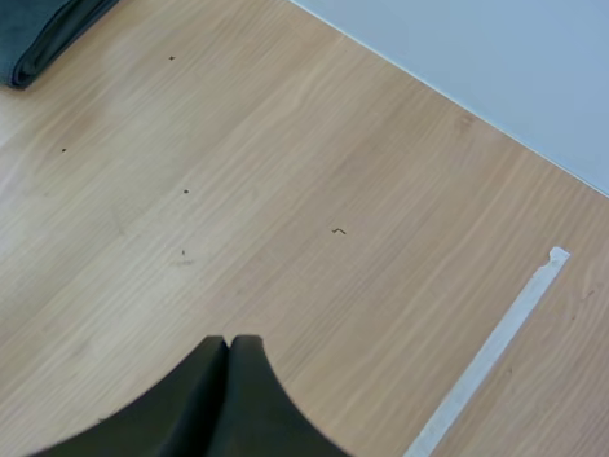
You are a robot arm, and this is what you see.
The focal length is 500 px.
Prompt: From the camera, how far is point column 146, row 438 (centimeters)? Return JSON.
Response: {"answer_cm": 6.7}

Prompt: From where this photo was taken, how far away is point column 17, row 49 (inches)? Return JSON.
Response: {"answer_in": 15.6}

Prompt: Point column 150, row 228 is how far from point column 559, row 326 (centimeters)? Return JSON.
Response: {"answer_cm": 29.0}

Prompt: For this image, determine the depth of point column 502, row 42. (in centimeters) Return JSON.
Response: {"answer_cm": 42.7}

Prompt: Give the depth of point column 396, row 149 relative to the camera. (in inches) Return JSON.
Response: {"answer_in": 15.3}

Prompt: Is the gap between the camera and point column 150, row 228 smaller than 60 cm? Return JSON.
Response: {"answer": true}

